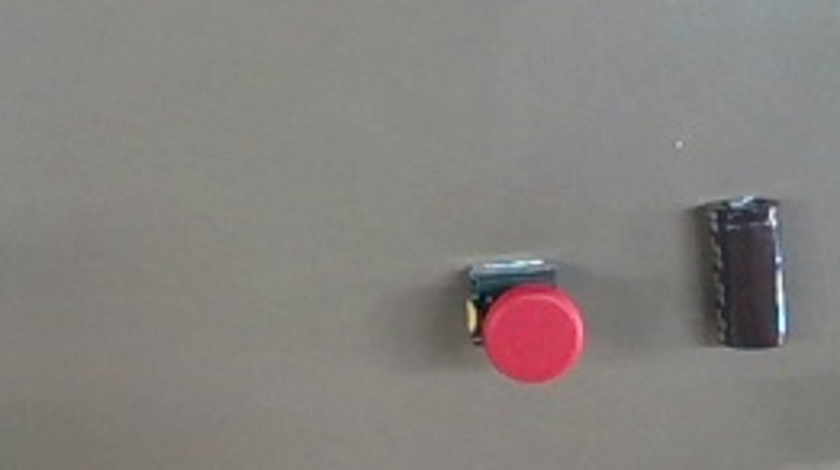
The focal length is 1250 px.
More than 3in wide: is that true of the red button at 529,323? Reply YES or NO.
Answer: NO
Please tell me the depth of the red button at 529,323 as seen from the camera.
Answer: 19.0in from the camera.
